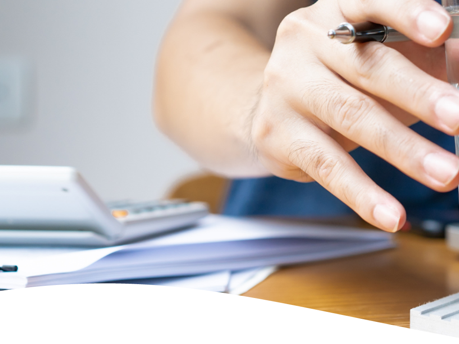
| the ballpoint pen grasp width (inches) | 0.3 |
